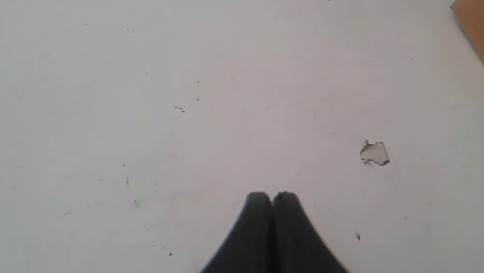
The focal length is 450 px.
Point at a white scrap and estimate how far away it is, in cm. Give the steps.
Location: (374, 152)
Edge pixels: (360, 151), (387, 154)
Size in the image = √((387 - 360)² + (154 - 151)²) = 27 px
Physical size ≈ 1.9 cm
Distance from the camera = focal length · physical size / size in the image = 450 · 1.9 / 27 = 31.7 cm
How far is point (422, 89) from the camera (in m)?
0.374
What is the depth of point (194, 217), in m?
0.261
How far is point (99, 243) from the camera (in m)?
0.243
